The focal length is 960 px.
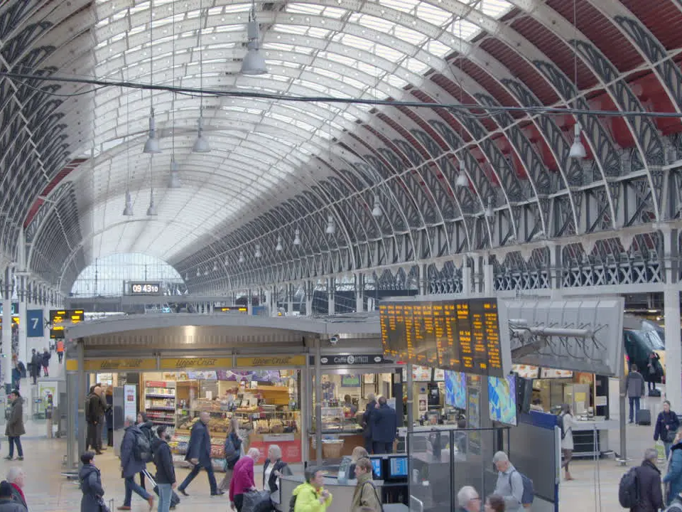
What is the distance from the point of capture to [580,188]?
38.3 meters

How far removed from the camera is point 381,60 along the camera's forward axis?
41859mm

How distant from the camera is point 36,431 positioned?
31465 mm

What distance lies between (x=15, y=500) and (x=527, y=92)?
28.5 metres

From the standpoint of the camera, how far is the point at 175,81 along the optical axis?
1784 inches

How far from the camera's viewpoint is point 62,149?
4990 centimetres

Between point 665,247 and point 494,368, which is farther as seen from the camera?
point 665,247

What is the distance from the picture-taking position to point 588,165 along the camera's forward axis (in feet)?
127

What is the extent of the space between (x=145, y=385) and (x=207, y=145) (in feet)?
35.0

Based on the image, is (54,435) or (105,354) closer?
(105,354)

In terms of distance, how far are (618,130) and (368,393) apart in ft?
57.4

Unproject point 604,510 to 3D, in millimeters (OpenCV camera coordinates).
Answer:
(4716, 4550, 17108)

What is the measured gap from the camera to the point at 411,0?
117ft

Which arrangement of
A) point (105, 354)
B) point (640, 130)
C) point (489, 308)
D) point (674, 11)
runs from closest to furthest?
point (489, 308) → point (105, 354) → point (674, 11) → point (640, 130)

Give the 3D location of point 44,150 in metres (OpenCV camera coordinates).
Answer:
(-13.71, -4.88, 44.43)

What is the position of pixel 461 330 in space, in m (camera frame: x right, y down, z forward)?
(2.07, 1.28, 16.43)

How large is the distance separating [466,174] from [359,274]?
22114 millimetres

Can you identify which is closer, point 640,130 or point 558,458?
point 558,458

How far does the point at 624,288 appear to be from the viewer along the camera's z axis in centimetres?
5658

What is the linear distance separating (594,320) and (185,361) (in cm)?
1130

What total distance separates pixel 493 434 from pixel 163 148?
51.2 m

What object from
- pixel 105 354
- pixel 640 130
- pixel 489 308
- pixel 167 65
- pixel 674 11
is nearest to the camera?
pixel 489 308

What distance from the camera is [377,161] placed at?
180 ft
